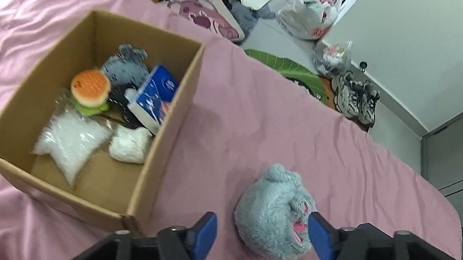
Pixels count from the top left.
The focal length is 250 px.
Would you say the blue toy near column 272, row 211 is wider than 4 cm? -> yes
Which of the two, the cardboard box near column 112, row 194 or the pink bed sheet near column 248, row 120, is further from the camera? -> the pink bed sheet
